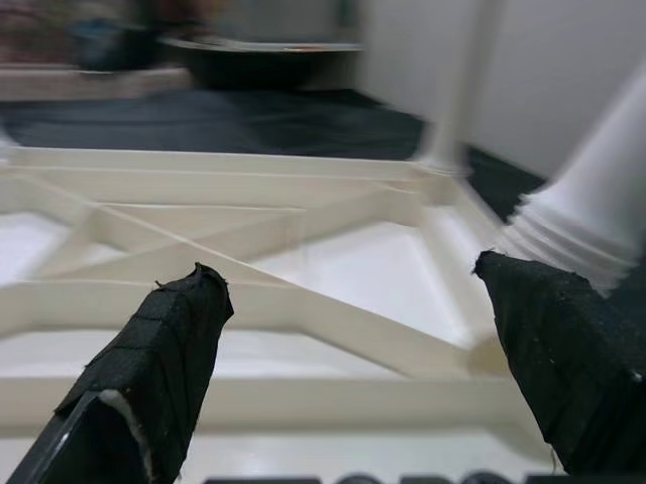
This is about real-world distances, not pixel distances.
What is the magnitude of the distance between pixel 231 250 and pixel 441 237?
6.51 inches

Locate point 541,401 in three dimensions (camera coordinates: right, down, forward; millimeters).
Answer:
(41, 31, 79)

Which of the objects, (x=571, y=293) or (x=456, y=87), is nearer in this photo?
(x=571, y=293)

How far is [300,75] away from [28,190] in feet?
1.919

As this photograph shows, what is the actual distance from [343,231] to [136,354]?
11.28 inches

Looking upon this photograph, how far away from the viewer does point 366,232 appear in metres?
0.354

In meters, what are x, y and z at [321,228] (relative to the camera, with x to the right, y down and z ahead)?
(-0.004, -0.011, 0.333)

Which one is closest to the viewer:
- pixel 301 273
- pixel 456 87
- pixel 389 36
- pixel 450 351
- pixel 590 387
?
pixel 590 387

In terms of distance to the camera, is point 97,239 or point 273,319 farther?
point 97,239

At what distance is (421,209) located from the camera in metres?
0.367

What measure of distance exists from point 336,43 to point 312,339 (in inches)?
29.62

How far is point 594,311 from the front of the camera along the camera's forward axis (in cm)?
7.1

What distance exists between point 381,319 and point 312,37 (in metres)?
0.750

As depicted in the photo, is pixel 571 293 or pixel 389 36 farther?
pixel 389 36

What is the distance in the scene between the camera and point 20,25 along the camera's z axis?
2.870 feet

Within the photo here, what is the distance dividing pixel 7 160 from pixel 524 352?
0.467 meters

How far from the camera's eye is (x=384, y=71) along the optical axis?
0.828m

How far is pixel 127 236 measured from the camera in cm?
30.0

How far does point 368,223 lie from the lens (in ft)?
1.188

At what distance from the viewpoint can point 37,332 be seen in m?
0.227

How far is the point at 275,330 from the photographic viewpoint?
0.237 m

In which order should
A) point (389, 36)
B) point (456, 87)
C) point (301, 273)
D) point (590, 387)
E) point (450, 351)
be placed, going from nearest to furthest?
point (590, 387) < point (450, 351) < point (301, 273) < point (456, 87) < point (389, 36)

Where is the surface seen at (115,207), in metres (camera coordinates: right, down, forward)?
(-0.171, -0.028, 0.330)
